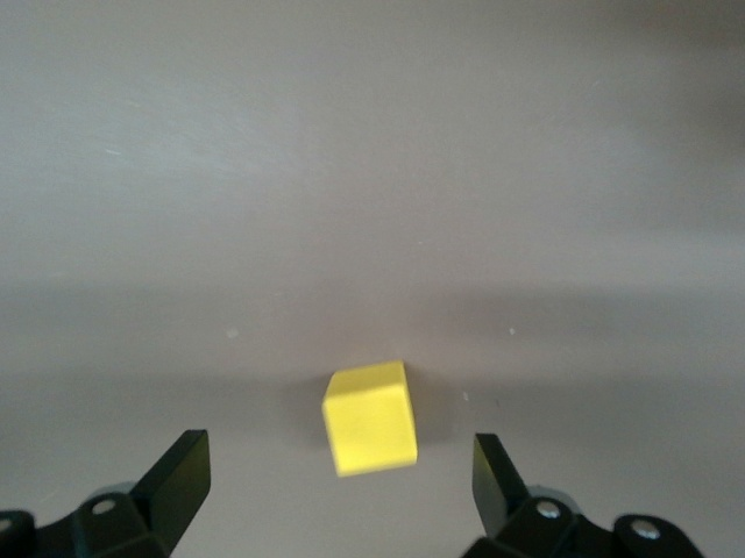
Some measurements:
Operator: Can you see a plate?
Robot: No
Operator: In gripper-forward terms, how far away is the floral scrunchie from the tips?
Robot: No floral scrunchie visible
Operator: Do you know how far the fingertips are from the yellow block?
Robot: 106 millimetres
